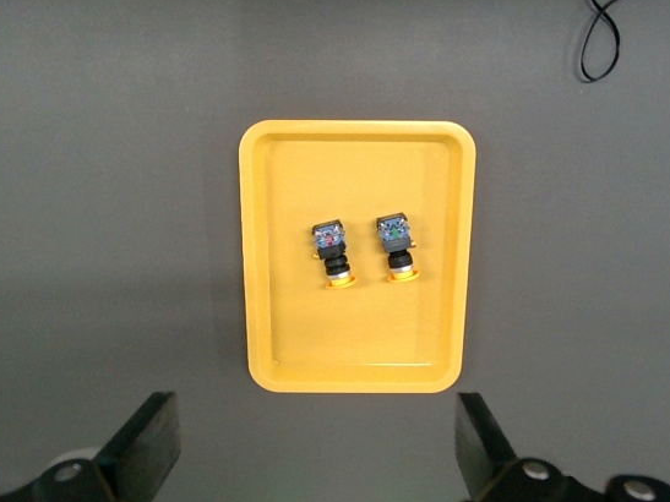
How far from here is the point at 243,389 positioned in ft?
2.077

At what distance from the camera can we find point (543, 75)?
1.729 feet

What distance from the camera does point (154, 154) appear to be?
0.559m

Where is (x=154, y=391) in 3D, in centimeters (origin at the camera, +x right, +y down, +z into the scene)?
(-24.0, 18.7, 63.6)

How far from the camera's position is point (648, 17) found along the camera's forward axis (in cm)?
51.0

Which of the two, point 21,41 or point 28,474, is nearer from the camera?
point 21,41

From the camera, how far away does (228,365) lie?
2.049ft

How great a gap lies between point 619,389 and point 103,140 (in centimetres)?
72.5

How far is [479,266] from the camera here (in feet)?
1.916

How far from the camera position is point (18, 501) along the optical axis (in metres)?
0.105

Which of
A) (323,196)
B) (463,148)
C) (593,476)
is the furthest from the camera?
(593,476)

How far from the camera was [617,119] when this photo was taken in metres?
0.537

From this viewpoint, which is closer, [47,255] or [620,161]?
[620,161]

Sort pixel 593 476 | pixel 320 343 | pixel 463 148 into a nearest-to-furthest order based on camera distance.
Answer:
pixel 463 148 → pixel 320 343 → pixel 593 476

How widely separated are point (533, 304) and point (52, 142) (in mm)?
618

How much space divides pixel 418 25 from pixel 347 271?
0.943 feet

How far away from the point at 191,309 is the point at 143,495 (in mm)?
495

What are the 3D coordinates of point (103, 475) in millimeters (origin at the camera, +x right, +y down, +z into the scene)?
(-55, 53, 112)

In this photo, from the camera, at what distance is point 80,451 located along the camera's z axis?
660 mm

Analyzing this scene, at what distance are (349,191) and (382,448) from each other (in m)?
0.356

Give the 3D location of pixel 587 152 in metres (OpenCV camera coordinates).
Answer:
(0.295, -0.116, 0.547)

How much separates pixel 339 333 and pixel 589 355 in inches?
12.83

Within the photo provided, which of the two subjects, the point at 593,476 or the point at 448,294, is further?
the point at 593,476
